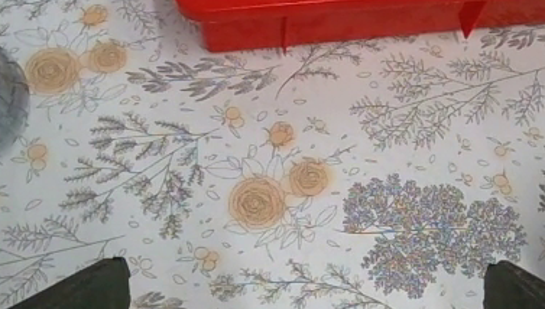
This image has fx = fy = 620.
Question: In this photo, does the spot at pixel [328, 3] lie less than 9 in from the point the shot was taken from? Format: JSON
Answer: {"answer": false}

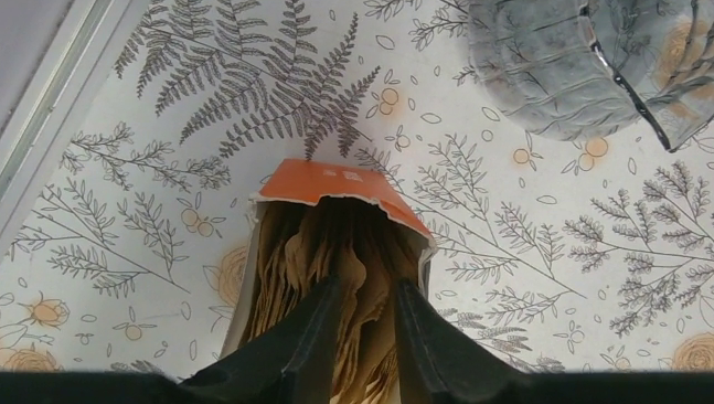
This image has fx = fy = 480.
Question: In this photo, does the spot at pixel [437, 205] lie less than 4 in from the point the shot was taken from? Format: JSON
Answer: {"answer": false}

